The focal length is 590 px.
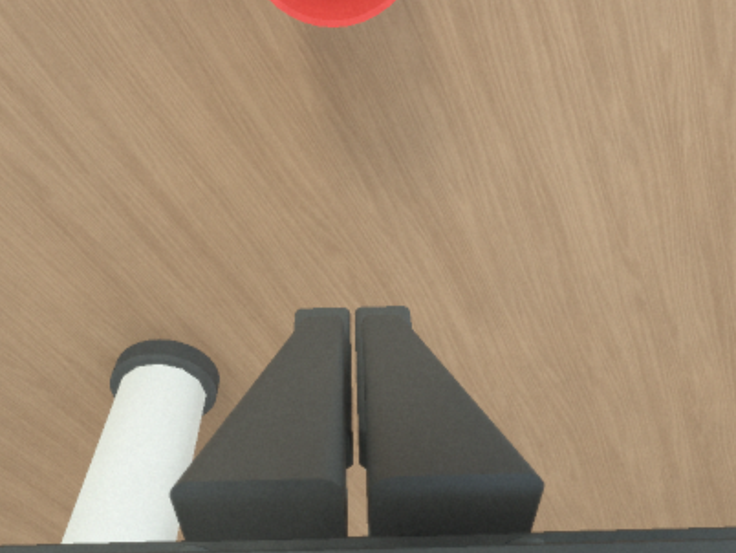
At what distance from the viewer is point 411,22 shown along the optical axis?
341 mm

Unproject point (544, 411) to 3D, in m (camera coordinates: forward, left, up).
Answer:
(0.572, -0.169, -0.128)

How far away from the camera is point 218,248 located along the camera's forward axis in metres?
0.434

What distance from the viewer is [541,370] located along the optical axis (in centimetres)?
53.6

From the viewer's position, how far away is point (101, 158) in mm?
384

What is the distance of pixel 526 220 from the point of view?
1.419 feet

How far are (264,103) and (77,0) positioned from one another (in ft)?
0.383

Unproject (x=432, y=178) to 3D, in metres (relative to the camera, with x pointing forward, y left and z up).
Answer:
(0.407, -0.045, 0.068)

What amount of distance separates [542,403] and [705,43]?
13.22 inches

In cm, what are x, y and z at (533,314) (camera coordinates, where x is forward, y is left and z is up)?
(49.2, -13.7, -3.1)

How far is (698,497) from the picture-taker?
682mm

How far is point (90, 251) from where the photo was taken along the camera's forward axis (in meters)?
0.430

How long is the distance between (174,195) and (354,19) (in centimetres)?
20.0

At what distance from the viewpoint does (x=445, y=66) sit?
35.8cm

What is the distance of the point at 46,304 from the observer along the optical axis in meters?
0.460
